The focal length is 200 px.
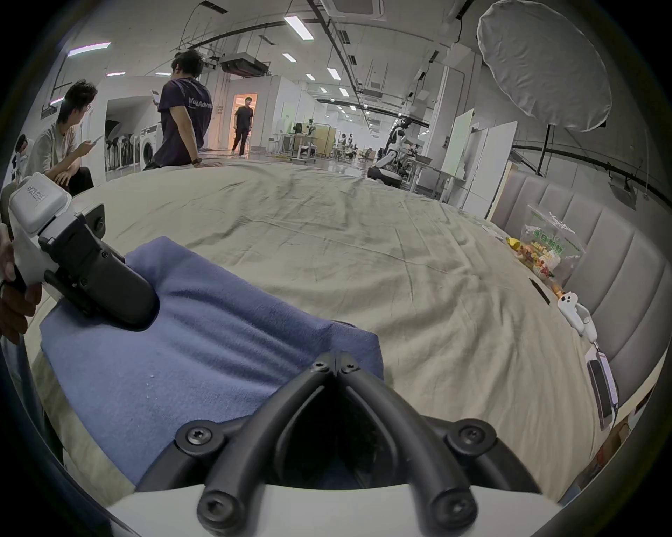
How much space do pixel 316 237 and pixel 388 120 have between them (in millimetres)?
7234

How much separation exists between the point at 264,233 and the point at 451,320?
0.860 ft

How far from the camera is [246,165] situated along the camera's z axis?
0.702 meters

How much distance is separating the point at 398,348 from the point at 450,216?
67.1 centimetres

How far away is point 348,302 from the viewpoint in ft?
0.615

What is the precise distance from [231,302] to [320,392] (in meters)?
0.107

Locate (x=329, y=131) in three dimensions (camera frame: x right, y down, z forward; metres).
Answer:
(-0.237, -4.588, 5.610)

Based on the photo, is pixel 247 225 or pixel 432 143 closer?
pixel 247 225

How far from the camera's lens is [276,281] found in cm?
18.9

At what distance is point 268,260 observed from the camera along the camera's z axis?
0.214 m

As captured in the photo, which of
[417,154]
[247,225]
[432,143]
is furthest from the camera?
[432,143]

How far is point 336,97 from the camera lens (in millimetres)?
5197

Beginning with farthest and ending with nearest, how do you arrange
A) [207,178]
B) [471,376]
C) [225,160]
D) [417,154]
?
[417,154], [225,160], [207,178], [471,376]

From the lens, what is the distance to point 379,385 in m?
0.071

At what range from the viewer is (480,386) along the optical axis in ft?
0.418

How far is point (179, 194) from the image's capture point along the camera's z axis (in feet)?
1.106

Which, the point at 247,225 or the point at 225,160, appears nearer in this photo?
the point at 247,225

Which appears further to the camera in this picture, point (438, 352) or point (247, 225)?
point (247, 225)

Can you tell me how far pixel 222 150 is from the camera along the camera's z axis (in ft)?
17.679

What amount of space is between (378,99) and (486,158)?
512.6 centimetres

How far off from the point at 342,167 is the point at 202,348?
5463 mm

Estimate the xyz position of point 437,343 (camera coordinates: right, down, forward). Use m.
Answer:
(0.096, 0.071, 0.165)

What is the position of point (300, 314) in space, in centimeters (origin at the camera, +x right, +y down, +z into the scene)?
(-2.8, 3.5, 14.9)
